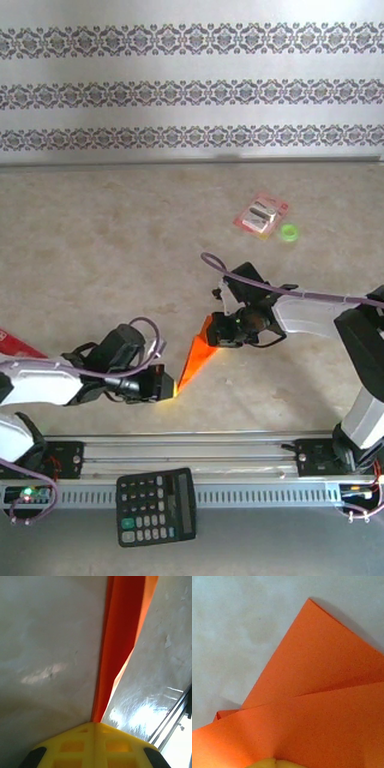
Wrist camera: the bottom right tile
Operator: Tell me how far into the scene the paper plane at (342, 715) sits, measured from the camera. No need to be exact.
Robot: 3 in
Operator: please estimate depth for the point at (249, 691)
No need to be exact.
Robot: 4 in
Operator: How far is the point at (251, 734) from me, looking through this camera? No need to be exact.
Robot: 3 in
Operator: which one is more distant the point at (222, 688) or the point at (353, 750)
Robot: The point at (222, 688)
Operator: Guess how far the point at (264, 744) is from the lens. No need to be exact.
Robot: 3 in
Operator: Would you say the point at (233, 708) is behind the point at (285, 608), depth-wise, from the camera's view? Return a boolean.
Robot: True
